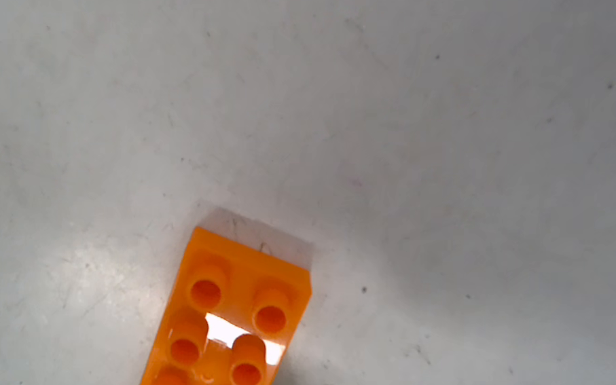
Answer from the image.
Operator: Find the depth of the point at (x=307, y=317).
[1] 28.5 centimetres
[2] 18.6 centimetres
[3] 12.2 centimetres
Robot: [3]
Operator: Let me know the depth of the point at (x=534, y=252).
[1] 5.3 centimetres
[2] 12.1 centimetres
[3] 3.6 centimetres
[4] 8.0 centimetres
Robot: [2]
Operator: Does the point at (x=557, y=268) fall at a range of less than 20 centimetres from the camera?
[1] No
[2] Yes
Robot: [2]
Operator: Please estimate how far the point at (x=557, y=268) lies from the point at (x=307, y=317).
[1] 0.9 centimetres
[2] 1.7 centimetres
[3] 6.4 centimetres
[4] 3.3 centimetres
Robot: [3]
